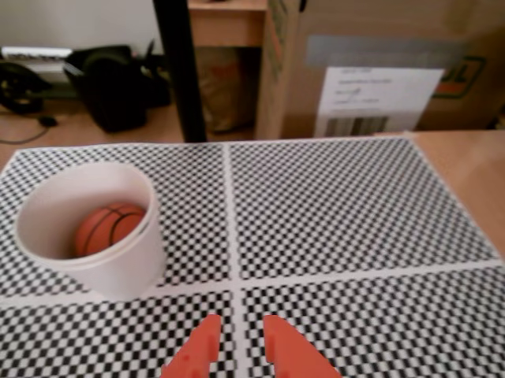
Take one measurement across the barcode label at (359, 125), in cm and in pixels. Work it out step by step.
Physical size: about 12.7 cm
Endpoints: (325, 127), (385, 124)
Apparent size = sqrt((385 - 325)^2 + (127 - 124)^2) = 60 px
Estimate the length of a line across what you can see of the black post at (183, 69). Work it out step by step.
Physical size: about 3.2 cm
Endpoints: (168, 72), (196, 67)
Apparent size = sqrt((196 - 168)^2 + (72 - 67)^2) = 28 px
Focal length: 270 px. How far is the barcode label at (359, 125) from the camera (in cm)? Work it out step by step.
Depth = focal length * physical size / apparent size = 270 * 12.7 / 60 = 57.1 cm
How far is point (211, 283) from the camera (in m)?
0.252
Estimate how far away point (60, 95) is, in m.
1.062
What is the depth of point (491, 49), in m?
0.459
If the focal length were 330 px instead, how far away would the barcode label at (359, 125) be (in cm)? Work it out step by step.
Depth = focal length * physical size / apparent size = 330 * 12.7 / 60 = 69.8 cm
